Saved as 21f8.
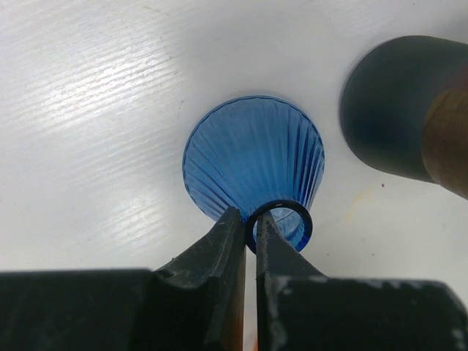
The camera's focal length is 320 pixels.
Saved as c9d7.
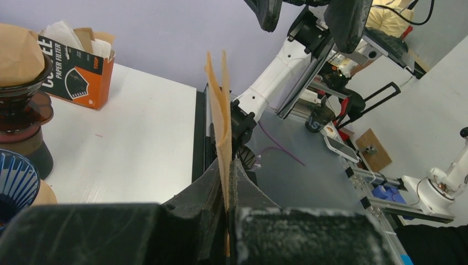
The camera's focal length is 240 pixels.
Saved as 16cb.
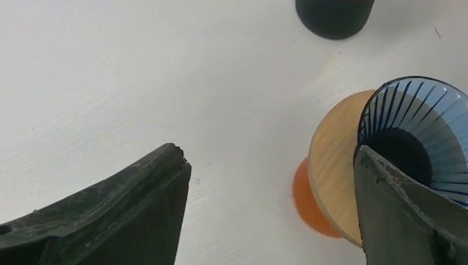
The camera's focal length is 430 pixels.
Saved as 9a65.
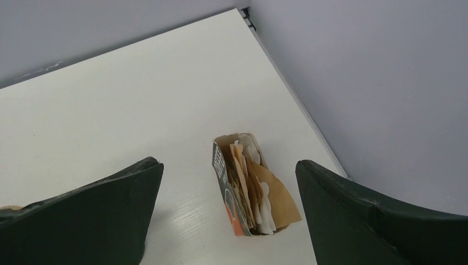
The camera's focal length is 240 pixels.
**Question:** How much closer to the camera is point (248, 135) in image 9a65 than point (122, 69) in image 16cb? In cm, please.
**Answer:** 12

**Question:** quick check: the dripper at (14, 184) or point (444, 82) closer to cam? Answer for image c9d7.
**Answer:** dripper at (14, 184)

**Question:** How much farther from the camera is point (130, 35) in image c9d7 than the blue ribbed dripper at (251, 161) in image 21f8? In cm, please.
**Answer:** 55

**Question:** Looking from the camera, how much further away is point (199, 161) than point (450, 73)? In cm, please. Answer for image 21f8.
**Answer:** 4

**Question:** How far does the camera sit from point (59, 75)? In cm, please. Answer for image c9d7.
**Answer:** 51

